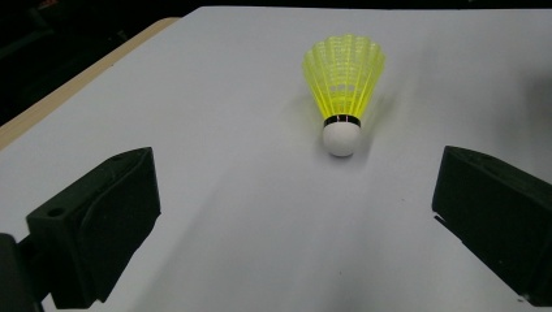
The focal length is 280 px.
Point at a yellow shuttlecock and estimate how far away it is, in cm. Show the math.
Pixel: (344, 60)
Edge pixels: (307, 81), (367, 101)
Size in pixels = √((367 - 307)² + (101 - 81)²) = 63 px
Physical size ≈ 4.9 cm
Distance = focal length · physical size / size in pixels = 280 · 4.9 / 63 = 21.8 cm
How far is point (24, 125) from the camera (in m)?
0.334
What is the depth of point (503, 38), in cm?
27.6
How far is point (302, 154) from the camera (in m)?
0.213
